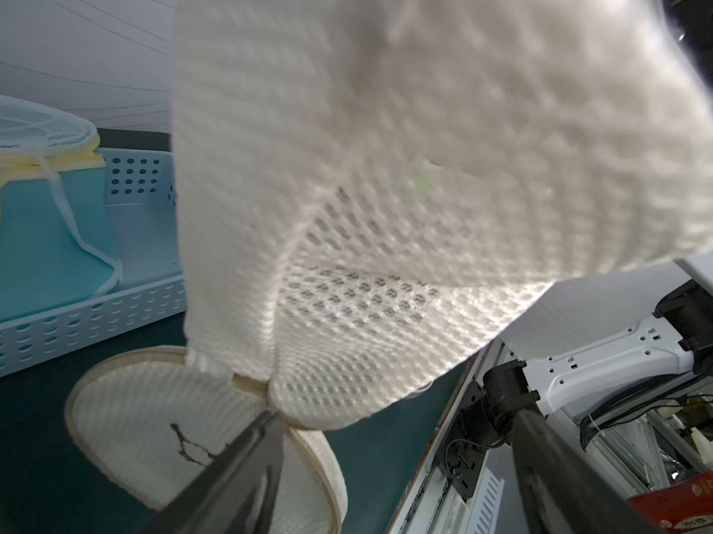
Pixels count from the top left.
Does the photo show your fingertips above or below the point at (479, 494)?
Above
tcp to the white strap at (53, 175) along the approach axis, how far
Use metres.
0.246 metres
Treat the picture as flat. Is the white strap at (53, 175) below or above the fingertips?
Above
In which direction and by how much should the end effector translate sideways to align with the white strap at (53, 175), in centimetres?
Left: 35.0 centimetres
